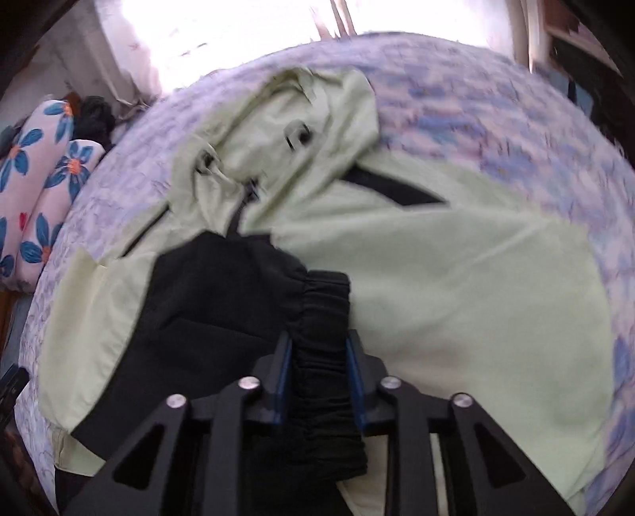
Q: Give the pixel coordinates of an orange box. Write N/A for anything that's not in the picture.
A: N/A
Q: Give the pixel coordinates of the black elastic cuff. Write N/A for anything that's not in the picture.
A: (323, 317)
